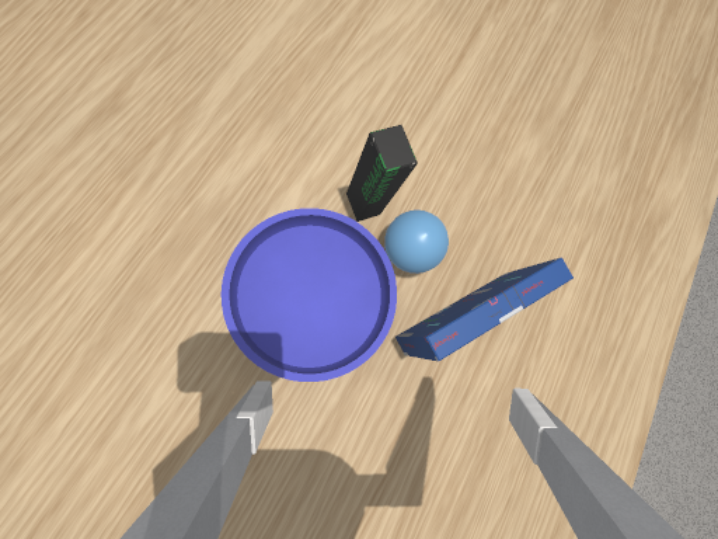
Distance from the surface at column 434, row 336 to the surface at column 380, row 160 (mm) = 96
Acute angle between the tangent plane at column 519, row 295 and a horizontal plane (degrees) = 0
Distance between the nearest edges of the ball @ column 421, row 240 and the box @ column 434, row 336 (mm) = 30
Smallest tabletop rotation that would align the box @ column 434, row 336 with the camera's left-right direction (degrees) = 28
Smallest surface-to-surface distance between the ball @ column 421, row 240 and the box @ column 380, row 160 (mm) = 11
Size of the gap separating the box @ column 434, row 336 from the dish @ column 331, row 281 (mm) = 10
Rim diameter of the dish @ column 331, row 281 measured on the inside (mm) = 100
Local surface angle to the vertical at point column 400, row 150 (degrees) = 90
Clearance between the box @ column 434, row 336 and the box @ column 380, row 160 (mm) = 83
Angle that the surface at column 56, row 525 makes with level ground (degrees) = 0
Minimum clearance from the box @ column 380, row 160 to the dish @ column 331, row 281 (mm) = 8
